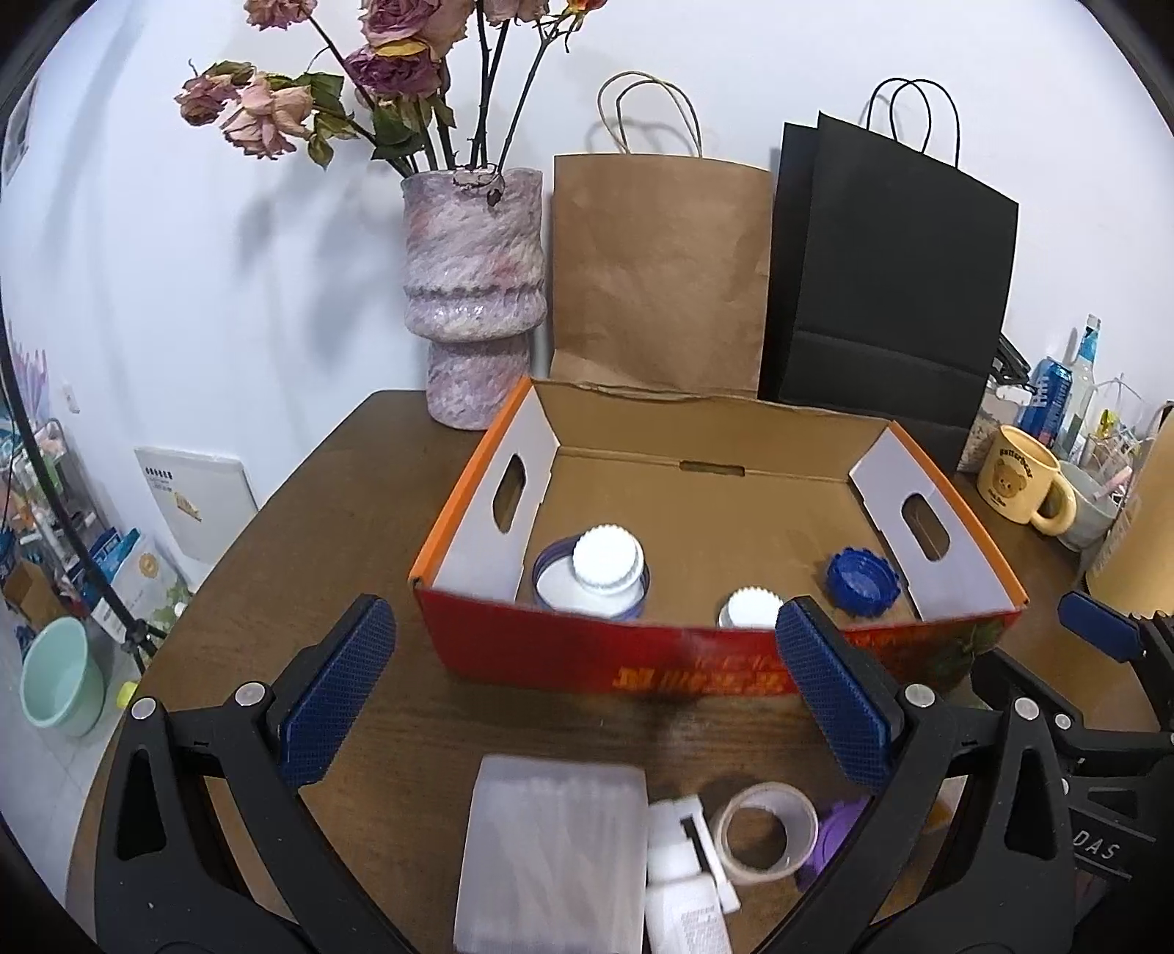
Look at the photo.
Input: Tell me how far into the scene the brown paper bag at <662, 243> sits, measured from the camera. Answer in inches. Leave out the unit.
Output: 14.1
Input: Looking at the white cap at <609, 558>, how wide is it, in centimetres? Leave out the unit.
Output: 4.1
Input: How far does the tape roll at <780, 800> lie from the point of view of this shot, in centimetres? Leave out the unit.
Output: 13.7
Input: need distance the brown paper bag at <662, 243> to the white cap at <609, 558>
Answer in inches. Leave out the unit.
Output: 10.8
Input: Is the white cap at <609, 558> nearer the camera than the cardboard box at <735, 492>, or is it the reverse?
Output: white cap
